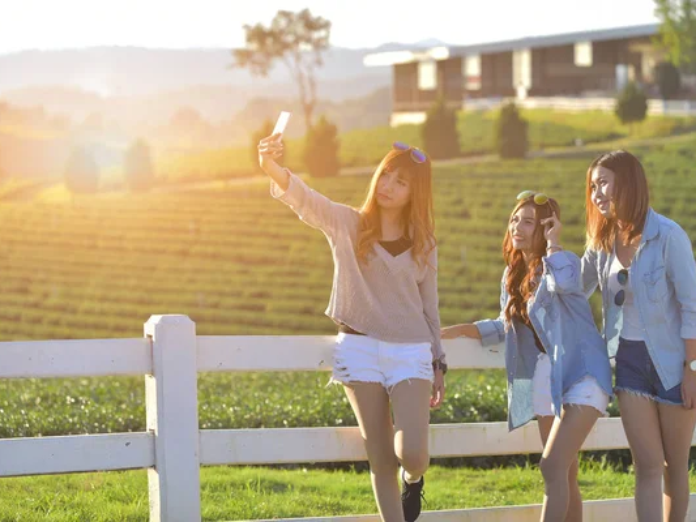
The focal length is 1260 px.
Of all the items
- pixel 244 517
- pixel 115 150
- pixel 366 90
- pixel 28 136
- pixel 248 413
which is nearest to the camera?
pixel 244 517

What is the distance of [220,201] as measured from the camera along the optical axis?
42.9 metres

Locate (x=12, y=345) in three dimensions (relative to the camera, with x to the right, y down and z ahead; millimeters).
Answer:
(-1273, 320, 4807)

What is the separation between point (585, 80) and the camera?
52.5 meters

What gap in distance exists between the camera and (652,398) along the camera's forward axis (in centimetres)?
482

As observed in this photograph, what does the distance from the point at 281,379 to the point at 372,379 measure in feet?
27.8

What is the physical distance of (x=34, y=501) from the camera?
620 centimetres

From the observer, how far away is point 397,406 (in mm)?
4881

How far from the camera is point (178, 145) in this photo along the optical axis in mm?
59590

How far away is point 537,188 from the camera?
3900 centimetres

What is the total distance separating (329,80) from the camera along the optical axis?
237 ft

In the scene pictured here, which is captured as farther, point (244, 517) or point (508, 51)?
point (508, 51)

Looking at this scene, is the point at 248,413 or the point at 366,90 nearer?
the point at 248,413

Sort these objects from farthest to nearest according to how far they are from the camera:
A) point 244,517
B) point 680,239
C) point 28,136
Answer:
point 28,136
point 244,517
point 680,239

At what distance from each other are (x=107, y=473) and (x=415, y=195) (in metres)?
3.71

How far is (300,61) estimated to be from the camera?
2367 inches

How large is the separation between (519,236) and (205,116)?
65057mm

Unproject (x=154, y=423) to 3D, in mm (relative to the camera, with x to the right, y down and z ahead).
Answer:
(-760, 640, 4977)

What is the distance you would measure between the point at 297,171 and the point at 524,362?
4337 centimetres

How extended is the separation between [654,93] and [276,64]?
19.6m

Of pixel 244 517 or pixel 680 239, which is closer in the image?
pixel 680 239

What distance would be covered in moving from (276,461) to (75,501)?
1.52m

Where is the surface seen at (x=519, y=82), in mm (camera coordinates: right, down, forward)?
(7144, -7444, 52676)
